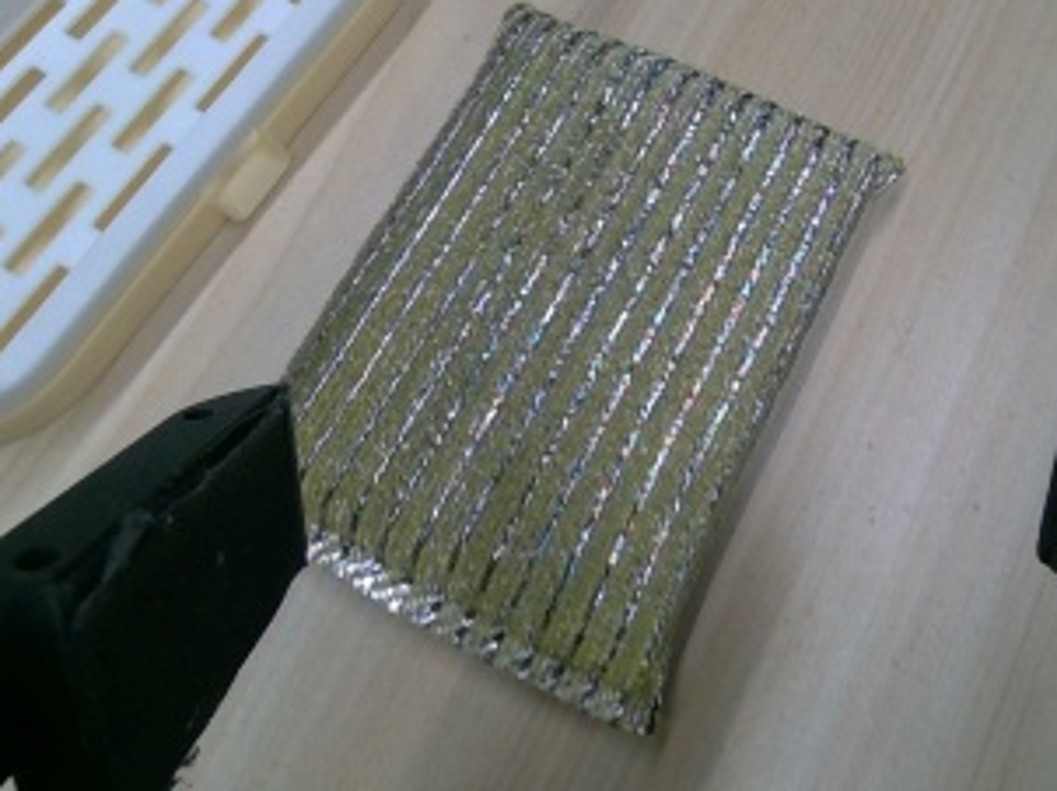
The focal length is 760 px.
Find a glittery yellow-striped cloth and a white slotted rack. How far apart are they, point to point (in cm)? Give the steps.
Glittery yellow-striped cloth: pixel (537, 372), depth ≈ 15.7 cm
White slotted rack: pixel (92, 85), depth ≈ 16.2 cm
Difference in the image plane ≈ 11.4 cm
Depth difference = 16.2 - 15.7 = 0.5 cm
Total distance = √(difference in the image plane² + depth difference²) = √(11.4² + 0.5²) = 11.4 cm
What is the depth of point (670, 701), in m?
0.144
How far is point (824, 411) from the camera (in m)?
0.159
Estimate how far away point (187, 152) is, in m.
0.154
